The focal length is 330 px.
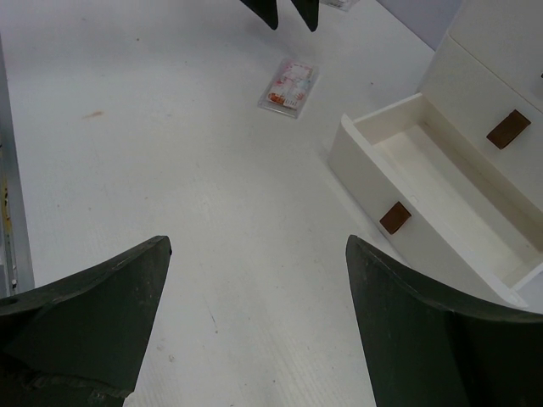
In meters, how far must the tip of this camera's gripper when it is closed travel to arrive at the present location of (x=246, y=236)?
0.241

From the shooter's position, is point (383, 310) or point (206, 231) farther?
point (206, 231)

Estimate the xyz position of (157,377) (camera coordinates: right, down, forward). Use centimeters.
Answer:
(-10.6, 15.7, 30.6)

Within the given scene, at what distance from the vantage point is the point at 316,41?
1.978 ft

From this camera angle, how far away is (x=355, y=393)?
310 mm

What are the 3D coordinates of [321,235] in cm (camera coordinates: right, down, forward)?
(6.0, 3.2, 39.6)

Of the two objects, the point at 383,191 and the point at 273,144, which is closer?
the point at 383,191

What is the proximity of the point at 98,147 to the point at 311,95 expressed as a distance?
322 millimetres

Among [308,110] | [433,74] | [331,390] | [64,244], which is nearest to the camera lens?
[331,390]

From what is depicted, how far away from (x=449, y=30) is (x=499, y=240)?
252 millimetres

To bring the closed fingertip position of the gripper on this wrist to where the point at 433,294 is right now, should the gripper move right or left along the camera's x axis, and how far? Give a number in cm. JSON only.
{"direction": "right", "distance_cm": 4.8}

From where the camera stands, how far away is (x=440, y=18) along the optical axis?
0.583m

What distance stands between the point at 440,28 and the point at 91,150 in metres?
0.616

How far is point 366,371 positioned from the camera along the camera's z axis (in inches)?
12.61

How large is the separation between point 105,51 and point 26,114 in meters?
0.170

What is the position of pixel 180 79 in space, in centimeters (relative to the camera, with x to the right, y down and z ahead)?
(-14.6, -20.6, 52.6)

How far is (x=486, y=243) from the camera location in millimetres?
398

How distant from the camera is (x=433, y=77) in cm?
40.6

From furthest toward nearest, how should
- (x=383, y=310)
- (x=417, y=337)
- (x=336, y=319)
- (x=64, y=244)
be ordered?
(x=64, y=244)
(x=336, y=319)
(x=383, y=310)
(x=417, y=337)

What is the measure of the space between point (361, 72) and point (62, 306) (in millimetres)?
588

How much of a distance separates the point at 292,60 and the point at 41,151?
1.334ft

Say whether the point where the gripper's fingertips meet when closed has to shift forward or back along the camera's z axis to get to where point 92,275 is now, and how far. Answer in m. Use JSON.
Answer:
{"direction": "back", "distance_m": 0.052}

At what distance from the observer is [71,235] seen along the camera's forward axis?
37.5 centimetres

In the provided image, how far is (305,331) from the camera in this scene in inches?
13.27

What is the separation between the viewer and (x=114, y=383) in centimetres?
9.9

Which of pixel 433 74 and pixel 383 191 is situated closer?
pixel 383 191

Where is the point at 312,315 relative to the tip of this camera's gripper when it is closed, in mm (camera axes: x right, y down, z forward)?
(49, 95, 196)
